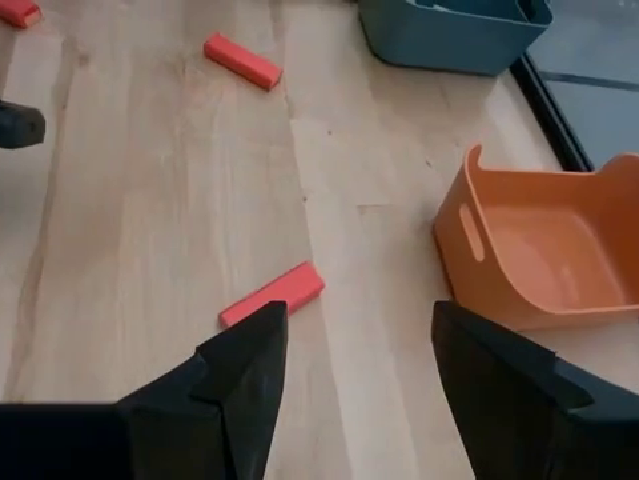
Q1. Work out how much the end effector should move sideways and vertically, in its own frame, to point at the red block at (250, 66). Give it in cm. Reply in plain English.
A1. In gripper coordinates, pointing the fingers straight at the red block at (250, 66) calls for a shift of 8.0cm left and 6.9cm up.

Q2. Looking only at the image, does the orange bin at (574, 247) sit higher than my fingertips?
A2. Yes.

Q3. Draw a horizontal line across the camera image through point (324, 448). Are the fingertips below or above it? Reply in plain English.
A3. In the camera image, the fingertips are above point (324, 448).

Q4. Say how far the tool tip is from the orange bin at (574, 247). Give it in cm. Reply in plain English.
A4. From the end effector fingertips to the orange bin at (574, 247) it is 37.9cm.

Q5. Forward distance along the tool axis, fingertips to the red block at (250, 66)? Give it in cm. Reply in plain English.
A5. The approach depth from the fingertips to the red block at (250, 66) is about 34.3cm.

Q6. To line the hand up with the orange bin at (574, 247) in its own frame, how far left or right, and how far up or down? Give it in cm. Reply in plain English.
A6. To center the orange bin at (574, 247) on the tool axis, the gripper moves 22.9cm right and 9.3cm down.

